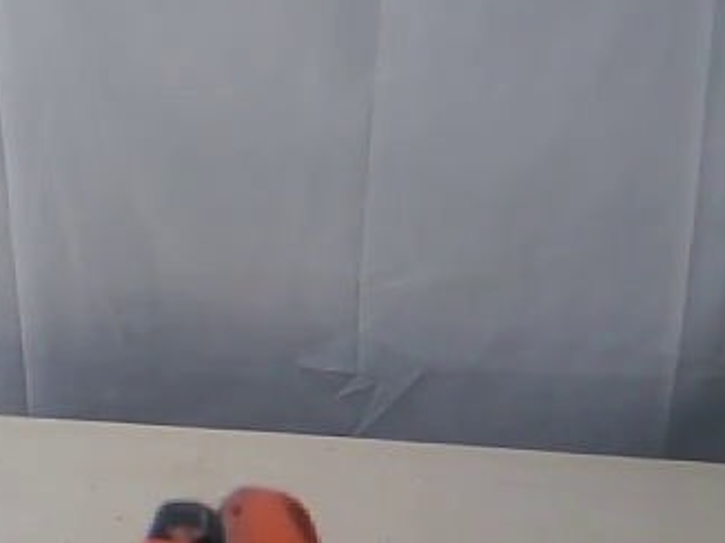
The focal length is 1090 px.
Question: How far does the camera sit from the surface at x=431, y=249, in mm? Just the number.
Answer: 748

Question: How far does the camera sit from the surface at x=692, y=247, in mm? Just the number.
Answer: 747

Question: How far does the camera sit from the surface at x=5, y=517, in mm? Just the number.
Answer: 624

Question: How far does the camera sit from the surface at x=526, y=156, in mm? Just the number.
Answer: 718

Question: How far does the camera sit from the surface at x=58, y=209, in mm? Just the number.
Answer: 731

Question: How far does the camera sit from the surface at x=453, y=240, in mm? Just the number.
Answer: 745

